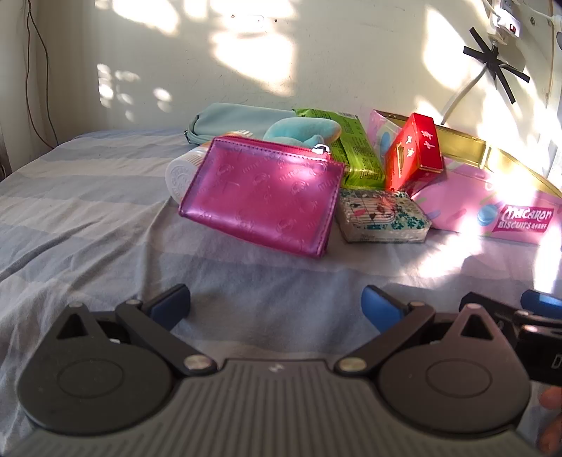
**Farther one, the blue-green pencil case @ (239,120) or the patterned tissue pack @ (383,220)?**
blue-green pencil case

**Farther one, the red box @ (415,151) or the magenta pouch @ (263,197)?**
red box

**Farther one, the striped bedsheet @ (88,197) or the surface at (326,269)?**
striped bedsheet @ (88,197)

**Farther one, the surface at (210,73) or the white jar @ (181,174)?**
surface at (210,73)

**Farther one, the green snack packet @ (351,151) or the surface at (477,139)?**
surface at (477,139)

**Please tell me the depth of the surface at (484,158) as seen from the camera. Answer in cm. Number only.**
43.1

